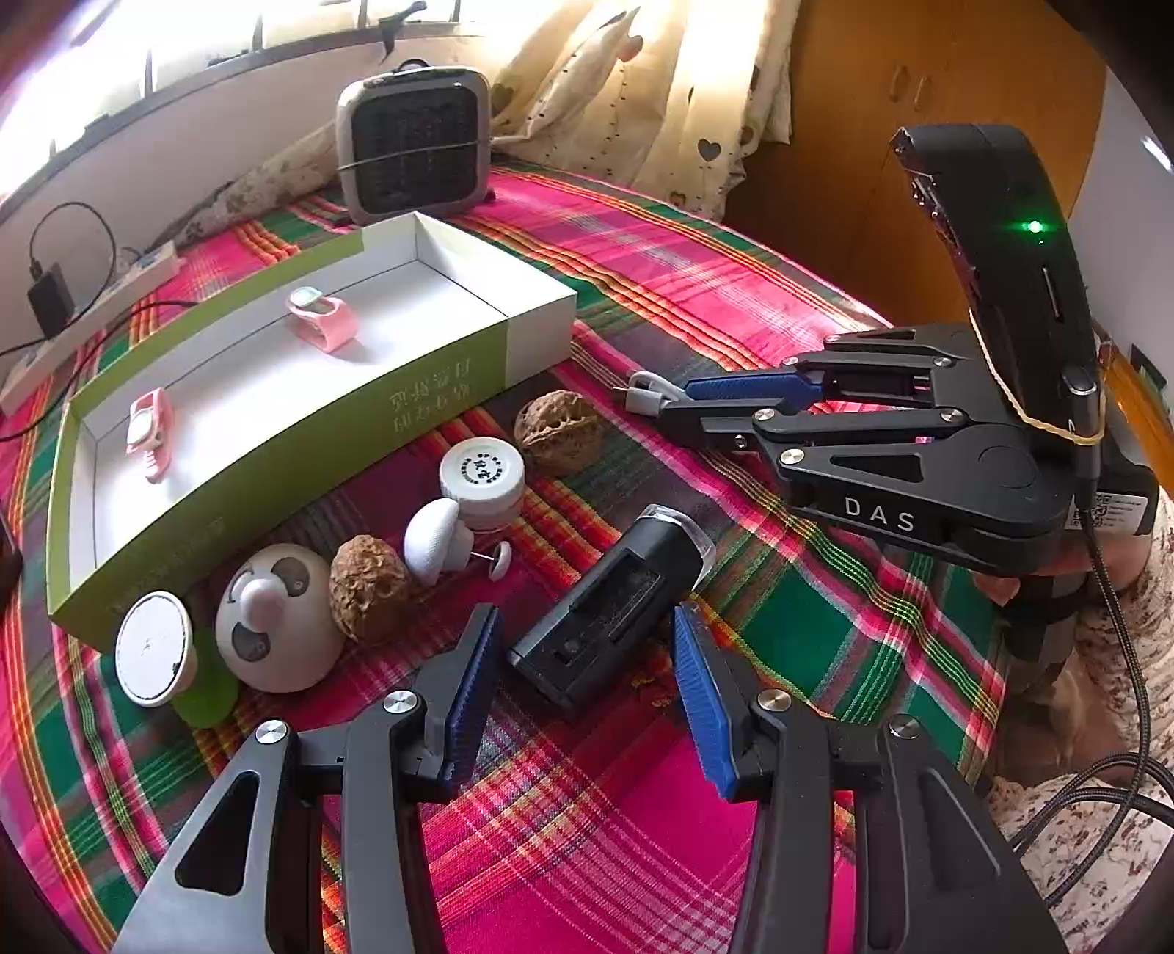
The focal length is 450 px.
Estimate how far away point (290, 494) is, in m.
0.129
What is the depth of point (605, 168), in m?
0.626
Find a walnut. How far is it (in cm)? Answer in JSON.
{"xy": [367, 588], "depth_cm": 10.1}
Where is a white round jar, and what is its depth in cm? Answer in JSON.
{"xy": [483, 481], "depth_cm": 13.4}
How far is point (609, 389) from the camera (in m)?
0.195
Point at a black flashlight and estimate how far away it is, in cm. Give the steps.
Position in the image: (617, 595)
Edge pixels: (584, 575), (648, 638)
Size in the image = √((648 − 584)² + (638 − 575)²) = 90 px
Physical size ≈ 2.4 cm
Distance = focal length × physical size / size in the image = 450 × 2.4 / 90 = 12.0 cm
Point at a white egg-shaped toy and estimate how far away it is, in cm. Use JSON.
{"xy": [276, 617], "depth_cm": 9.9}
